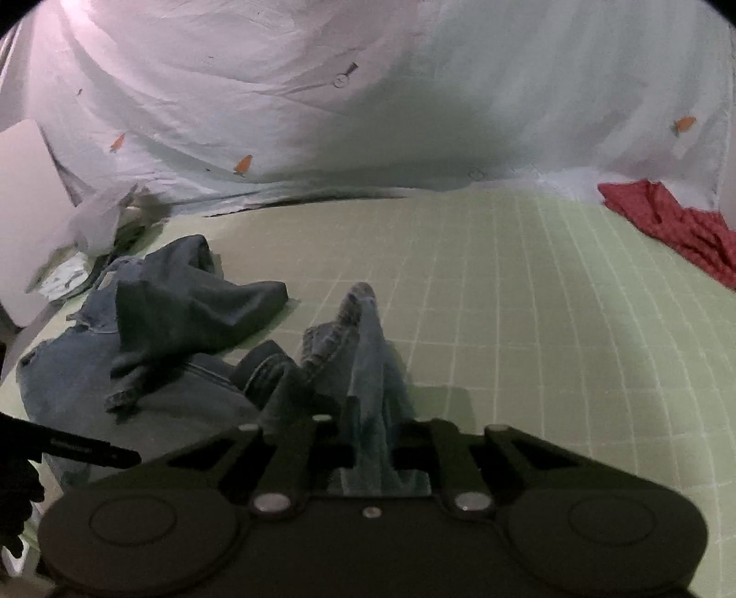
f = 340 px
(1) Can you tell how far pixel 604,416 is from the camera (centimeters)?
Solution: 21.1 centimeters
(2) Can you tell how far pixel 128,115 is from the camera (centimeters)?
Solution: 58.5 centimeters
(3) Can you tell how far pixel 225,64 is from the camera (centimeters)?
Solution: 47.0 centimeters
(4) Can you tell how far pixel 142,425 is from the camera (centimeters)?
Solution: 28.2 centimeters
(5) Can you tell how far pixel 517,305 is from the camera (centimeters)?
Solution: 32.7 centimeters
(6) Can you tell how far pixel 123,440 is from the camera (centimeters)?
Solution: 27.0 centimeters
